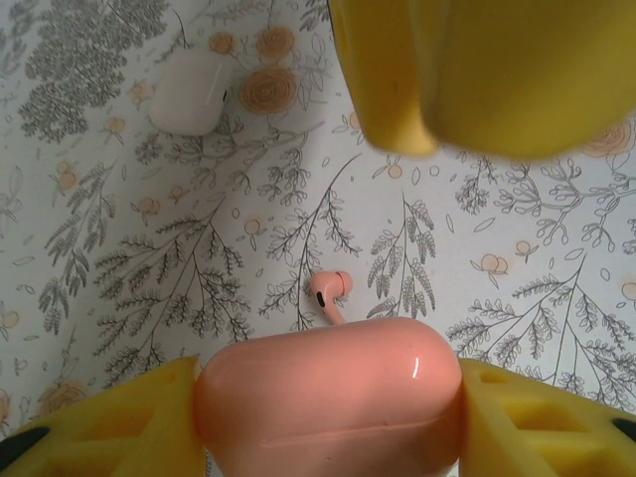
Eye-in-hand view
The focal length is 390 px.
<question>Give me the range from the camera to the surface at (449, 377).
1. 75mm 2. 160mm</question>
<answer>1.</answer>
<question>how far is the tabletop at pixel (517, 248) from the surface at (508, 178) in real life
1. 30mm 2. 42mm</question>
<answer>2.</answer>
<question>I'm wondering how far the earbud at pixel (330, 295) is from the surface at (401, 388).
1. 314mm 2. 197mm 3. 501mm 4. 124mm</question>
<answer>4.</answer>
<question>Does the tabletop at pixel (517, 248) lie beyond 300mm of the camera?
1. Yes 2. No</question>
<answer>2.</answer>
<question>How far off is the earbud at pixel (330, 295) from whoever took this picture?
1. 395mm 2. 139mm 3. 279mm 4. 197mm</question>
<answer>4.</answer>
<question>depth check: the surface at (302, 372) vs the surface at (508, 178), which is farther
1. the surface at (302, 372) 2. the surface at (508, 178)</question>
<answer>2.</answer>
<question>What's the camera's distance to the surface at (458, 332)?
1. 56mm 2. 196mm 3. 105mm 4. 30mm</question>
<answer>2.</answer>
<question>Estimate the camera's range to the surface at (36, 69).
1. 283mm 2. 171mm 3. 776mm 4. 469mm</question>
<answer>1.</answer>
